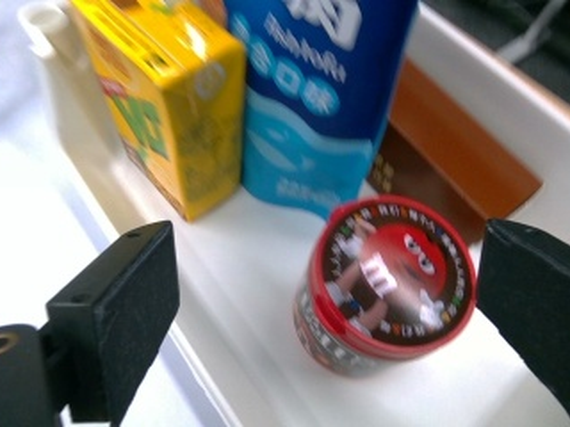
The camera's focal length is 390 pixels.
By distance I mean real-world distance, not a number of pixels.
Now find how far the spot at (264, 130) is from the spot at (56, 221). Answer: 0.13 metres
Judging from the image, how far is the spot at (138, 298) from the spot at (444, 354)? Answer: 0.19 metres
How far from the spot at (353, 217) is the spot at (227, 182)? Answer: 0.09 metres
Is the spot at (264, 130) more than 0.38 metres from where the picture was taken? (yes/no) Answer: no
